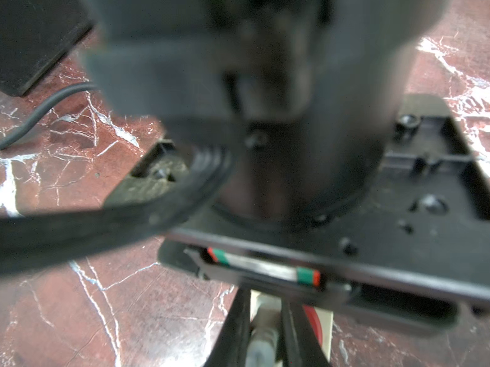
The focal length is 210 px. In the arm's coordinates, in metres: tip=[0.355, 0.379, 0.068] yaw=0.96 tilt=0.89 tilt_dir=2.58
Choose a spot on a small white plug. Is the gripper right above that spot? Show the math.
Small white plug: pixel (263, 336)
Spot straight below the gripper: (272, 292)
Gap right in the picture ≈ 0.001 m
Gap up in the picture ≈ -0.008 m
Picture right, in the arm's axes = (cos(yaw), sin(yaw)) = (cos(0.96), sin(0.96)) = (0.574, 0.819)
Picture up, in the arm's axes = (-sin(yaw), cos(yaw)) = (-0.819, 0.574)
Move = gap right * picture right + gap up * picture up = 0.001 * (0.574, 0.819) + (-0.008) * (-0.819, 0.574) = (0.007, -0.004) m
New position = tip + move = (0.355, 0.379) + (0.007, -0.004) = (0.362, 0.375) m
Distance to move = sqrt(0.007^2 + (-0.004)^2) = 0.008 m
Lined up (within 0.02 m)? 0.008 < 0.02, so yes
